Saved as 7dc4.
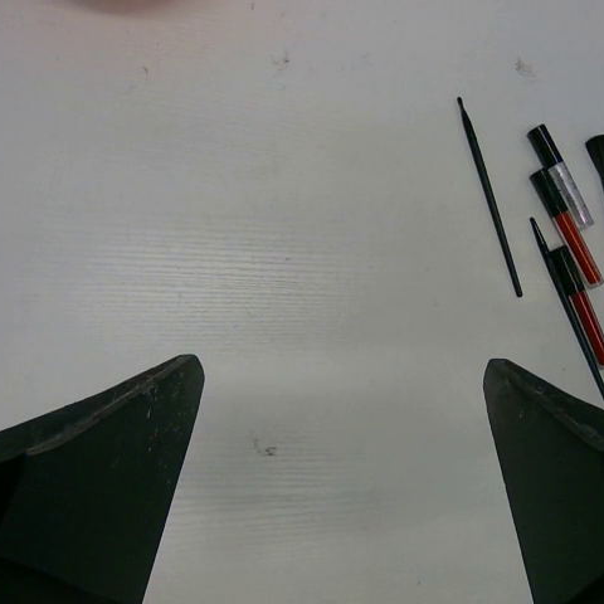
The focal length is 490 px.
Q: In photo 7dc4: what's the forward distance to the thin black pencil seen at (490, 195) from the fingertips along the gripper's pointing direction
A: Approximately 0.226m.
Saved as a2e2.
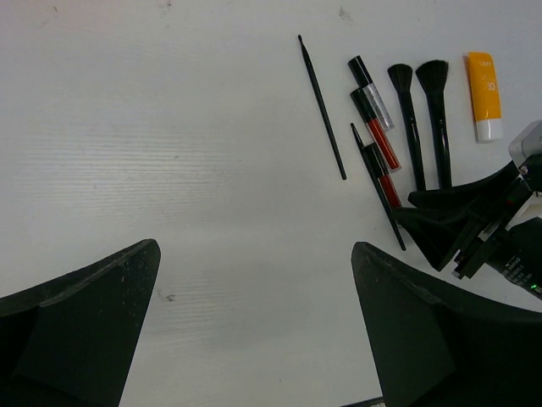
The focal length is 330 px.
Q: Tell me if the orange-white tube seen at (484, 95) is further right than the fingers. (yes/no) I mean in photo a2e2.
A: Yes.
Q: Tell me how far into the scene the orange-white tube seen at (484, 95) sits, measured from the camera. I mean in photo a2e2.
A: Approximately 0.417m.
